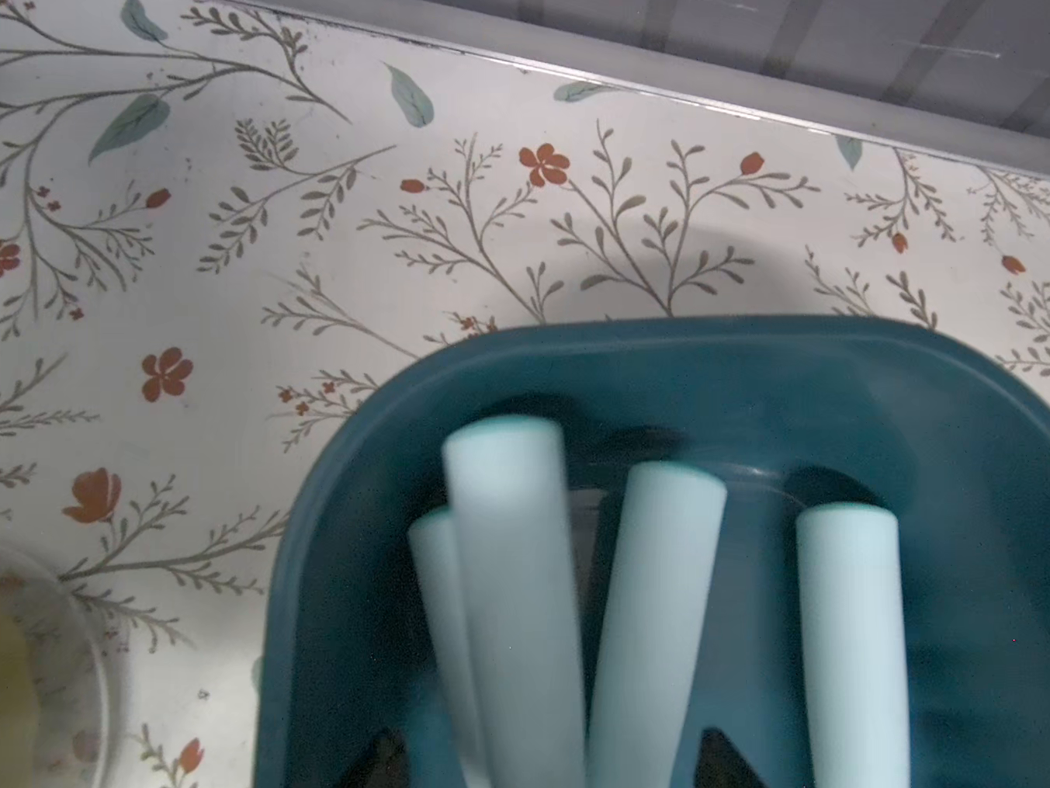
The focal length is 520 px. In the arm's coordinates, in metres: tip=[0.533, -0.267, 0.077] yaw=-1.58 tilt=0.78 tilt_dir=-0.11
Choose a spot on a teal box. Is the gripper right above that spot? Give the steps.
Teal box: at (971, 446)
Where the gripper would land: (527, 710)
Gap right in the image ≈ 0.096 m
Gap up in the image ≈ 0.057 m
Image right, in the arm's axes = (cos(yaw), sin(yaw)) = (cos(-1.58), sin(-1.58)) = (-0.009, -1.000)
Image up, in the arm's axes = (-sin(yaw), cos(yaw)) = (1.000, -0.009)
Move = gap right · image right + gap up · image up = 0.096 · (-0.009, -1.000) + 0.057 · (1.000, -0.009) = (0.056, -0.097) m
New position = tip + move = (0.533, -0.267) + (0.056, -0.097) = (0.589, -0.364) m
Length of the move = √(0.056² + (-0.097)²) = 0.112 m
Lined up (within 0.02 m)? 0.112 ≥ 0.02, so no
